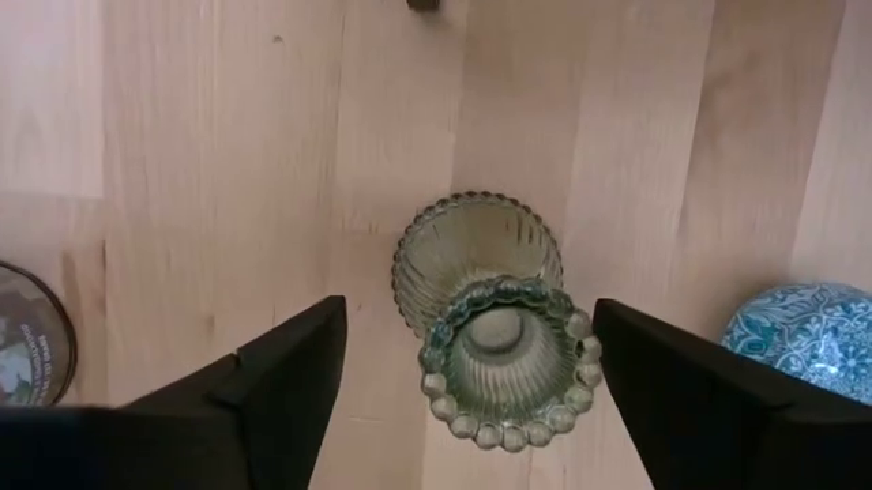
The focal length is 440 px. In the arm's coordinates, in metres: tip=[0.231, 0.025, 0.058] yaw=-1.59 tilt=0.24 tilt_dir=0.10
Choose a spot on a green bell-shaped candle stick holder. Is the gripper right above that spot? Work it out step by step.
Green bell-shaped candle stick holder: at (495, 320)
Going straight down, the gripper lands at: (477, 320)
Offset right in the image ≈ 0.003 m
Offset up in the image ≈ 0.002 m
Image right, in the arm's axes = (cos(yaw), sin(yaw)) = (cos(-1.59), sin(-1.59)) = (-0.019, -1.000)
Image up, in the arm's axes = (-sin(yaw), cos(yaw)) = (1.000, -0.019)
Move = offset right · image right + offset up · image up = 0.003 · (-0.019, -1.000) + 0.002 · (1.000, -0.019) = (0.002, -0.003) m
Goal = tip + move = (0.231, 0.025) + (0.002, -0.003) = (0.233, 0.022) m
Distance to move = √(0.002² + (-0.003)²) = 0.004 m
Lined up (within 0.02 m)? 0.004 < 0.02, so yes
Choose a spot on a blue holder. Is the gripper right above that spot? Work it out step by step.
Blue holder: at (804, 332)
Going straight down, the gripper lands at: (477, 320)
Offset right in the image ≈ 0.110 m
Offset up in the image ≈ -0.014 m
Image right, in the arm's axes = (cos(yaw), sin(yaw)) = (cos(-1.59), sin(-1.59)) = (-0.019, -1.000)
Image up, in the arm's axes = (-sin(yaw), cos(yaw)) = (1.000, -0.019)
Move = offset right · image right + offset up · image up = 0.110 · (-0.019, -1.000) + (-0.014) · (1.000, -0.019) = (-0.016, -0.110) m
Goal = tip + move = (0.231, 0.025) + (-0.016, -0.110) = (0.215, -0.085) m
Distance to move = √((-0.016)² + (-0.110)²) = 0.111 m
Lined up (within 0.02 m)? 0.111 ≥ 0.02, so no
